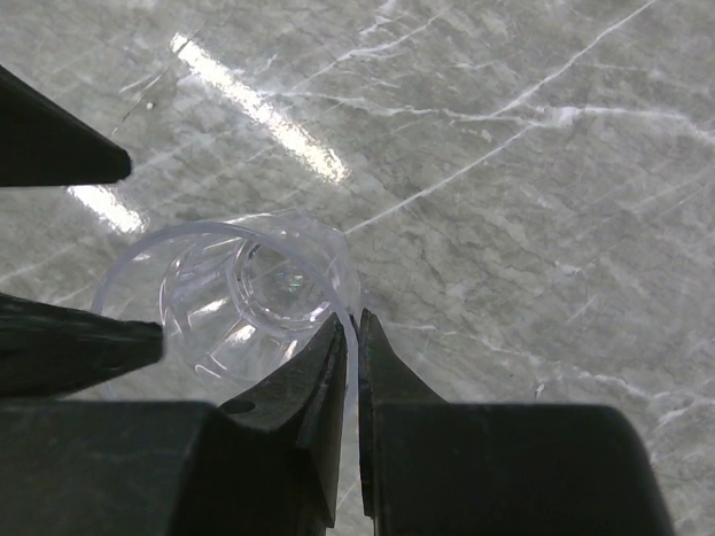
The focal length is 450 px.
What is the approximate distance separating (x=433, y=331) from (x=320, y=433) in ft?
0.75

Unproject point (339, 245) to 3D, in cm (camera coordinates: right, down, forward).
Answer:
(-1.2, -1.5, 30.1)

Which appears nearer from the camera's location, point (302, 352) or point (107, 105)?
point (302, 352)

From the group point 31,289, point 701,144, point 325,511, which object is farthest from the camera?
point 31,289

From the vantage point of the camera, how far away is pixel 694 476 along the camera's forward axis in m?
0.30

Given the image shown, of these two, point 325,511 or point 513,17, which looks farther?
point 513,17

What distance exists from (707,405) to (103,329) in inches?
14.27

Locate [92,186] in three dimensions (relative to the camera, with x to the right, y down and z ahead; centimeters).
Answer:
(-18.3, -5.6, 31.4)

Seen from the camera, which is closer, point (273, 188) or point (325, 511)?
point (325, 511)

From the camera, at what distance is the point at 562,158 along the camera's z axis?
0.30 m

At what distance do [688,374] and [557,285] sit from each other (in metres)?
0.11

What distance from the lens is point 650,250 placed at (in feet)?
0.98

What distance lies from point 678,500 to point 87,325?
371 millimetres

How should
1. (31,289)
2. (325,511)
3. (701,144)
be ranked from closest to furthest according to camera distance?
(325,511) → (701,144) → (31,289)

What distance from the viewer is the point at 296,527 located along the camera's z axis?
7.4 centimetres

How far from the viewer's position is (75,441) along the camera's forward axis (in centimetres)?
3.3

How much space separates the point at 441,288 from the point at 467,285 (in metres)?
0.02

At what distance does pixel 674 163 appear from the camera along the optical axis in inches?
11.69

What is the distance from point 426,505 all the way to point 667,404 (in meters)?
0.35

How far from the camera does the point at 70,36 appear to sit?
313 mm

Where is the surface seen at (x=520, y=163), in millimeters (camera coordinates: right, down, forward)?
(110, -70, 301)

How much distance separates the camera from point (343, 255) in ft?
0.98

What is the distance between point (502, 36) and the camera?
0.986 feet
